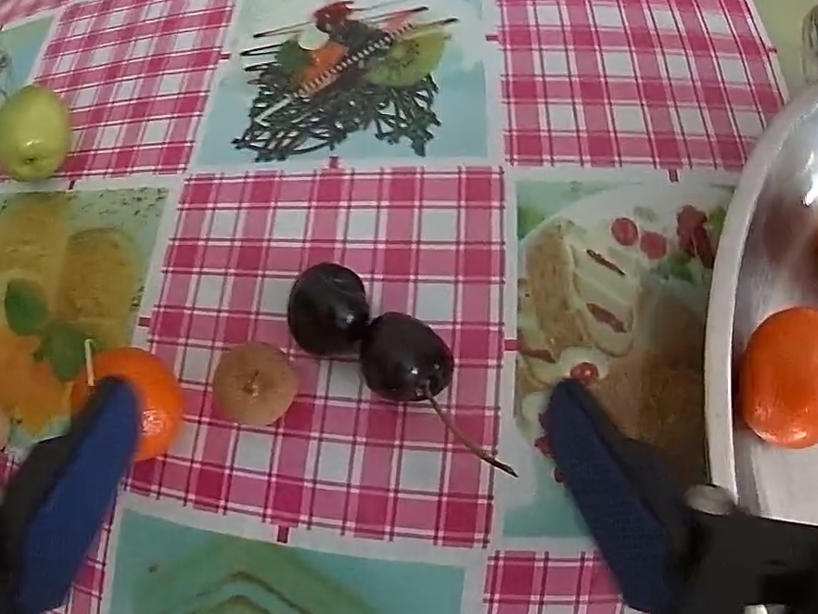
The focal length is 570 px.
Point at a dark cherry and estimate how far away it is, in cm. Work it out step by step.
Position in the image: (327, 301)
Edge pixels: (323, 262), (332, 355)
Apparent size = √((332 − 323)² + (355 − 262)²) = 93 px
True size ≈ 2.7 cm
Depth = focal length × true size / apparent size = 570 × 2.7 / 93 = 16.5 cm
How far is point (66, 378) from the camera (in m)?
0.198
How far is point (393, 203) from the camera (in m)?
0.196
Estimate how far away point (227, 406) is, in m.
0.160
